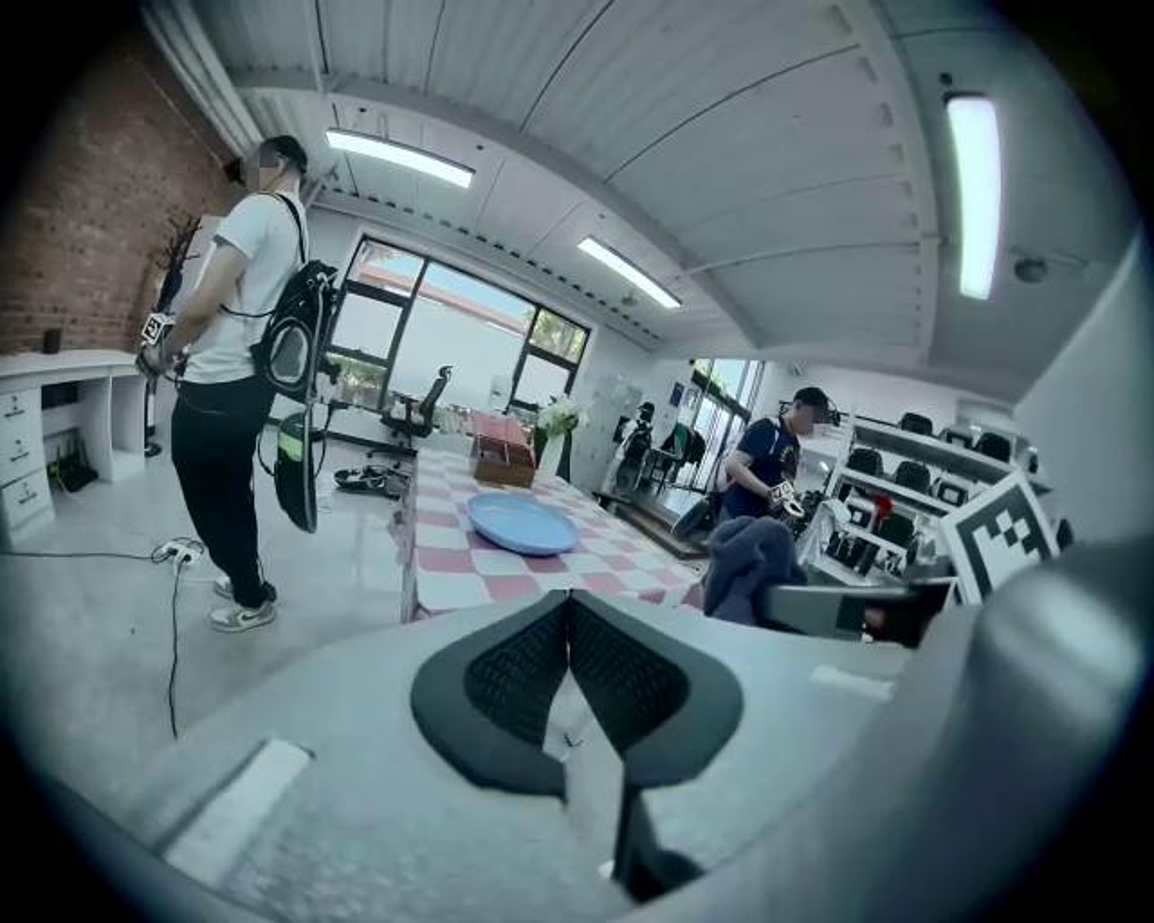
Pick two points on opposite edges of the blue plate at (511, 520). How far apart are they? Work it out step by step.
Real size ≈ 24.3 cm
Opposite edges: (467, 506), (574, 542)
Size in pixels = √((574 − 467)² + (542 − 506)²) = 113 px
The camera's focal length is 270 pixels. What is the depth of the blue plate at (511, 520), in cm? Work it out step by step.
Depth = focal length × real size ÷ size in pixels = 270 × 24.3 ÷ 113 = 58.1 cm
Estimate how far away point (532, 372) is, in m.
3.938
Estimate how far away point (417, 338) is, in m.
3.059
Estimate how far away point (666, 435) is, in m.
5.063
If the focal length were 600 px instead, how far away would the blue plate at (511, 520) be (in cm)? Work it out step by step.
Depth = focal length × real size ÷ size in pixels = 600 × 24.3 ÷ 113 = 129.0 cm
